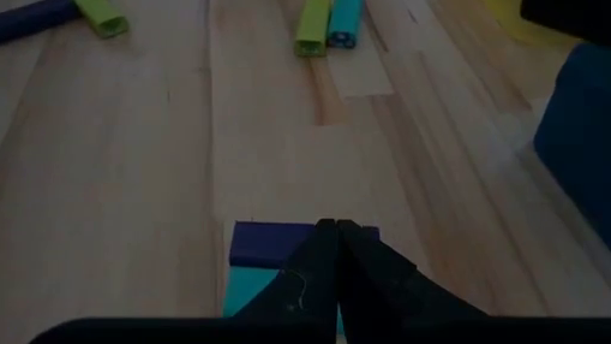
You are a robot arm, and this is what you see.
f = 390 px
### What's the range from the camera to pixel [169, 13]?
35.4 cm.

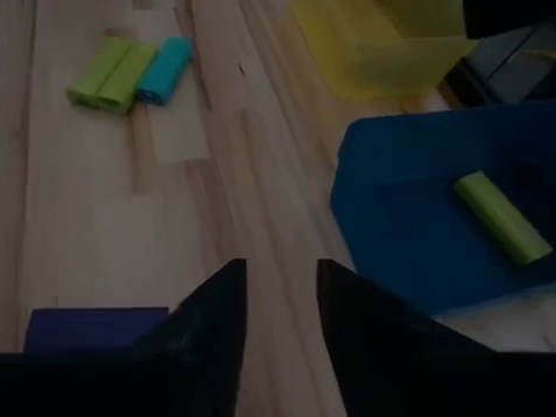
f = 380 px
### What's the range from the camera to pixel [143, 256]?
24.1 cm.

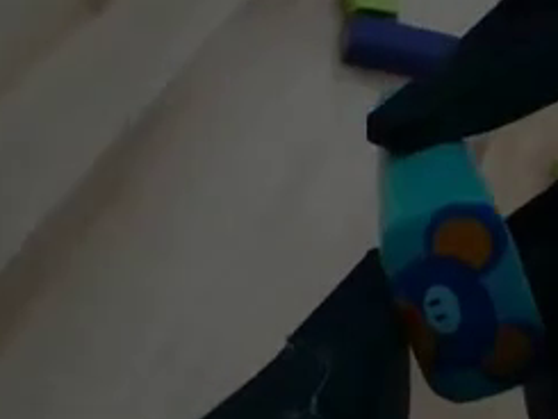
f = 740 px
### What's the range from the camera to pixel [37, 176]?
28.8 cm.

